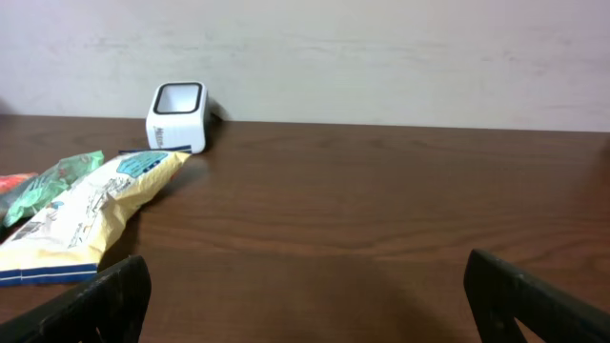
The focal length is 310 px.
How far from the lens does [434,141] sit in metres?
0.544

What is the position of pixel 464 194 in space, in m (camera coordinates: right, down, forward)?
(0.215, 0.033, 0.407)

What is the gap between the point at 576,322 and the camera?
0.060 metres

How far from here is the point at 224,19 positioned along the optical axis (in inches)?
20.25

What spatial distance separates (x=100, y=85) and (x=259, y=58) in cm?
31.9

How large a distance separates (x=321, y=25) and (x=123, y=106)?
0.417 m

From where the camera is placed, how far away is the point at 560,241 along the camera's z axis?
0.336 m

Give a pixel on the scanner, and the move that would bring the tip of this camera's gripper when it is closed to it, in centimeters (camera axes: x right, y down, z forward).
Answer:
[176,116], offset (-18.9, -11.6, 37.1)

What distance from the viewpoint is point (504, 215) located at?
372 millimetres

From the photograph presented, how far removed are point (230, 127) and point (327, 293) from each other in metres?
0.400

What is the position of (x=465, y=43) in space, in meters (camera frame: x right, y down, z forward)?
(0.271, -0.211, 0.509)

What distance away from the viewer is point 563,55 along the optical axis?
1.668 ft

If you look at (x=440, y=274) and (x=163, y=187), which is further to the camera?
(x=163, y=187)

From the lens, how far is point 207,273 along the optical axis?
29.5 cm

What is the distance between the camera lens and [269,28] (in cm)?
51.7

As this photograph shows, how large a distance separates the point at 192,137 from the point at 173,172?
0.099m

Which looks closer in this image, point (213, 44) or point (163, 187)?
point (163, 187)

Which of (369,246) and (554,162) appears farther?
(554,162)
